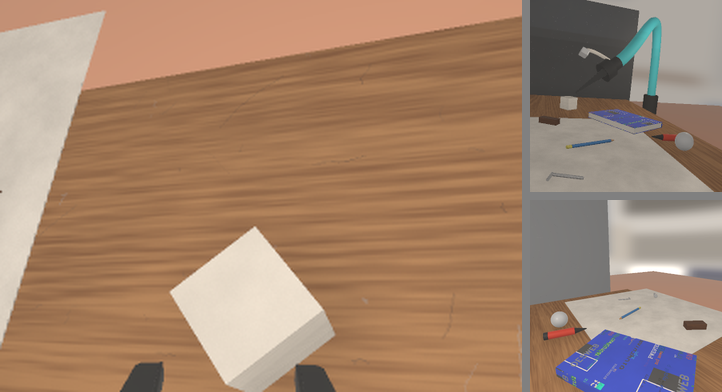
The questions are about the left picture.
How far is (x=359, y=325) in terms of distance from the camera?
195 mm

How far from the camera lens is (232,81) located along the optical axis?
28.2cm

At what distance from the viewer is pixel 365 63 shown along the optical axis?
26.3 centimetres

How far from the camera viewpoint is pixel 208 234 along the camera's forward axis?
234mm

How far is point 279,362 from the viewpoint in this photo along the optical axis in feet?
0.569

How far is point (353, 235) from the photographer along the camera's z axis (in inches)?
8.46

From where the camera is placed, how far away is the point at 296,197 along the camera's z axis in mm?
232
